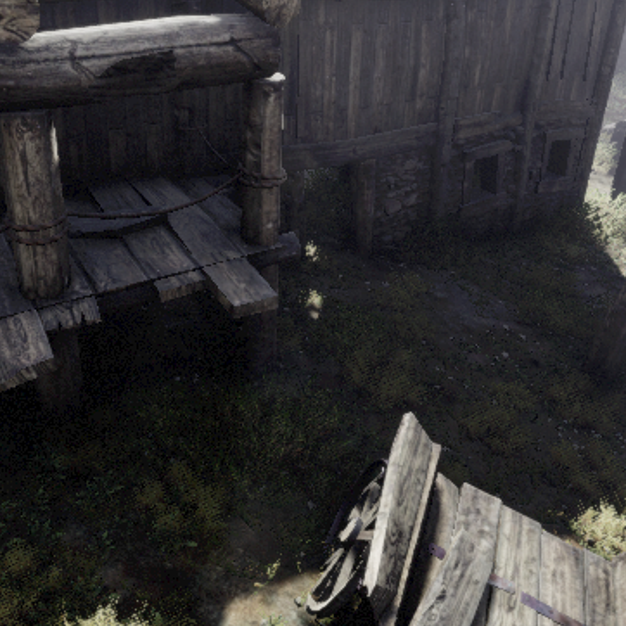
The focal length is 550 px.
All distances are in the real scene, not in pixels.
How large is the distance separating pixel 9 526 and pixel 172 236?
314cm

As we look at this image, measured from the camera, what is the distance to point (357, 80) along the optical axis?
27.5ft

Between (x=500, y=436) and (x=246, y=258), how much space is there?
12.2 feet

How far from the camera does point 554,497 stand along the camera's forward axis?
6242 mm

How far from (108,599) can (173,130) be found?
539 cm

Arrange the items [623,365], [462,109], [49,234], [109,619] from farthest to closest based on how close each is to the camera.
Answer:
1. [462,109]
2. [623,365]
3. [49,234]
4. [109,619]

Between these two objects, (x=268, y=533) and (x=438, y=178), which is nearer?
(x=268, y=533)

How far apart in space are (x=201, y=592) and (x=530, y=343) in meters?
6.37

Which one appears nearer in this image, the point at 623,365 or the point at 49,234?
the point at 49,234

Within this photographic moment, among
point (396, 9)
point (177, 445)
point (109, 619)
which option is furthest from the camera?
point (396, 9)

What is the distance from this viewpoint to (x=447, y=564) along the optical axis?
153 inches

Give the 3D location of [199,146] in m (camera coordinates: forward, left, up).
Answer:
(7.33, 1.56, 2.31)

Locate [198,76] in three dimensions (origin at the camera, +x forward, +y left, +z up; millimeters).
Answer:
(4698, 1030, 2117)

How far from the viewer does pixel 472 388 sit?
757 cm

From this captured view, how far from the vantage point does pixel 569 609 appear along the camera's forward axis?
161 inches

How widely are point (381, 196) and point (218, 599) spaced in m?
7.17

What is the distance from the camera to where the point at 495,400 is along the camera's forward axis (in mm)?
7113

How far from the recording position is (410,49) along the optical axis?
28.5 feet

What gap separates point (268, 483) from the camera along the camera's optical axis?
558cm

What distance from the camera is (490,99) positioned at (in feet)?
33.7

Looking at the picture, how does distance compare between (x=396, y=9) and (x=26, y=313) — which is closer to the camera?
(x=26, y=313)

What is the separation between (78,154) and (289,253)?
295 cm

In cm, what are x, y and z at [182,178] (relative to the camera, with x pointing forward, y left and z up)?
(739, 181, 187)
